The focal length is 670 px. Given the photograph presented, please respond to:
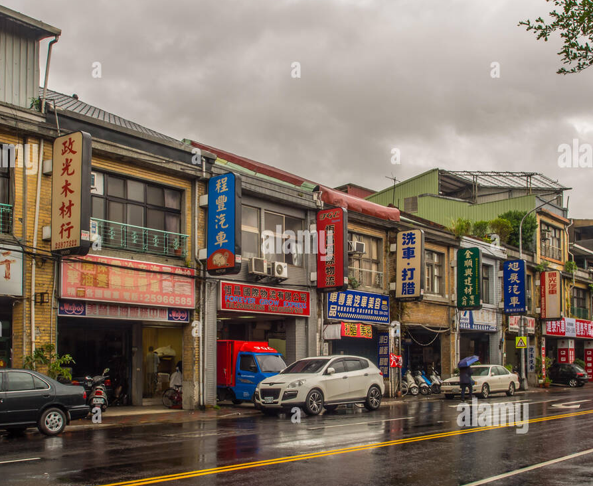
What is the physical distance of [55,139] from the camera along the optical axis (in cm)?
1920

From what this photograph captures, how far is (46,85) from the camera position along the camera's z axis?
19.4 meters

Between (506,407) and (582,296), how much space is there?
121ft

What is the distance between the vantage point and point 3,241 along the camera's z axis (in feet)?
58.2

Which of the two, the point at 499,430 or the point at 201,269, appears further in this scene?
the point at 201,269

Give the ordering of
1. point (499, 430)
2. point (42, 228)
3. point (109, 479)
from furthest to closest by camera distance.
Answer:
point (42, 228) > point (499, 430) > point (109, 479)

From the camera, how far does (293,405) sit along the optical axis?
751 inches

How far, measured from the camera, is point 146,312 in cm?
2128

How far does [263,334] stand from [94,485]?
19.3 metres

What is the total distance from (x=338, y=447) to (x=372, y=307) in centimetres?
1873

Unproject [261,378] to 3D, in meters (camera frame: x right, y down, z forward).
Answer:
(-1.18, 4.62, 22.60)

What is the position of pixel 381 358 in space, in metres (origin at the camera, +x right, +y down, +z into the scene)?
(4.08, 5.53, 31.74)

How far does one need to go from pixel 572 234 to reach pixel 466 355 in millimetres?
28040

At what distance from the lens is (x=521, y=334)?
42.2 m

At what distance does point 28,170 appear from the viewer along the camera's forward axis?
1879 cm

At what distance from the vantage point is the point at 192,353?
73.8ft

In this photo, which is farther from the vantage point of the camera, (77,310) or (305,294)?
(305,294)

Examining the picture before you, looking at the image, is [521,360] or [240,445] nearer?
[240,445]

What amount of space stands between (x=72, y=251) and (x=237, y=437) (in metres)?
7.37

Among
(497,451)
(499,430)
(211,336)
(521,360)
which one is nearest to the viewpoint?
(497,451)

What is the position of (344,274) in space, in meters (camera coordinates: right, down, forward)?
(1.97, 1.29, 27.06)

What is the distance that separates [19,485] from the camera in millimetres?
8633

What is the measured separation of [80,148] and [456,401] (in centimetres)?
1879
